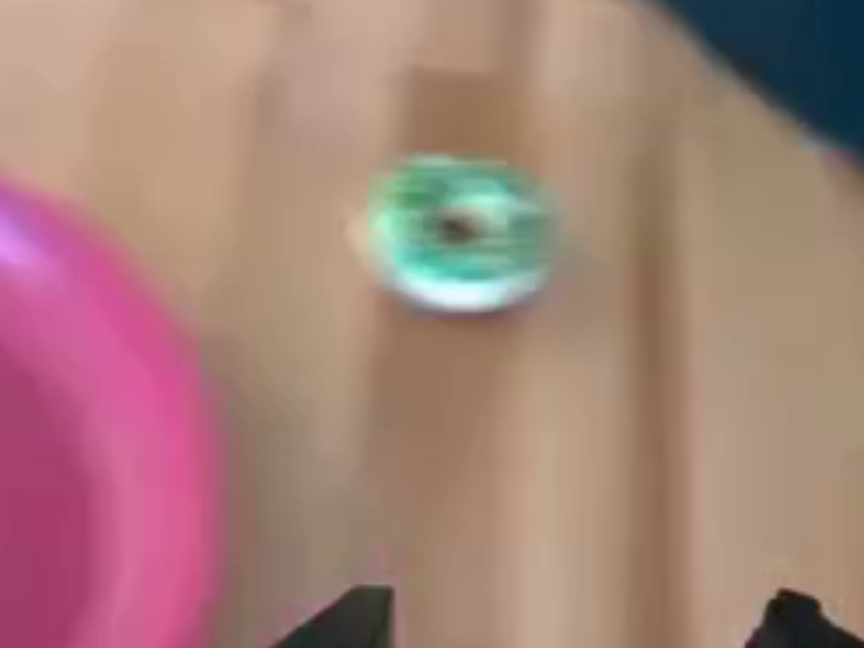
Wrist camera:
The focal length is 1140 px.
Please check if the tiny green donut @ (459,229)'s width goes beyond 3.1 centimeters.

Yes.

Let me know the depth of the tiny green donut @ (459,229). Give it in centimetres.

31.0 centimeters.

